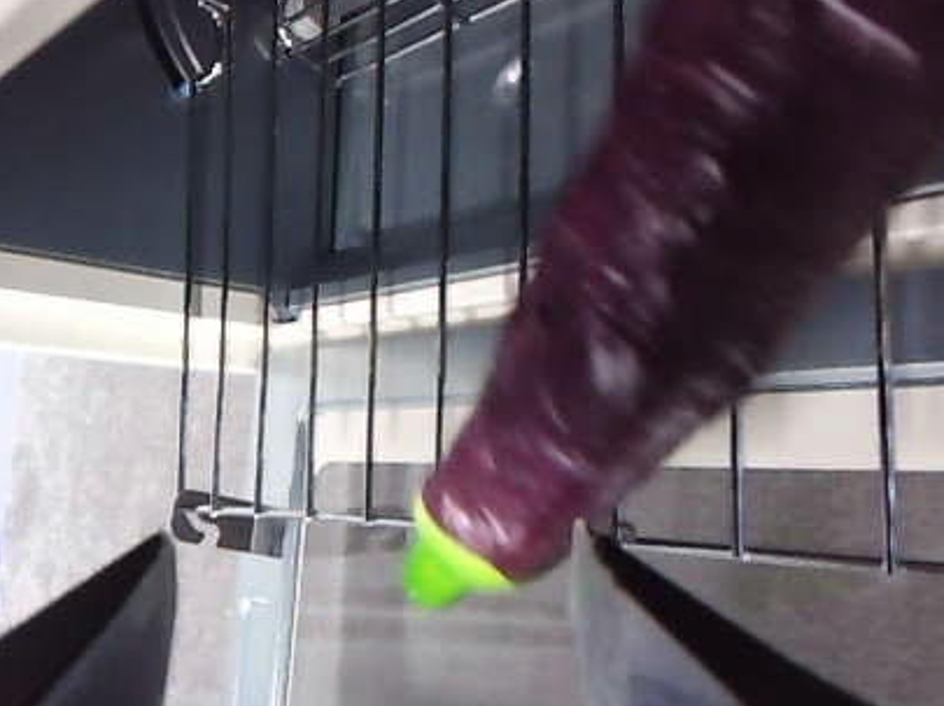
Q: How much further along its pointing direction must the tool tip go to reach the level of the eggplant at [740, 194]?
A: around 1.5 centimeters
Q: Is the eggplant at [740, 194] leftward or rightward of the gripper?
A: right
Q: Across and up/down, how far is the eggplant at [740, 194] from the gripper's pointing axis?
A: 4.5 centimeters to the right; 4.4 centimeters up
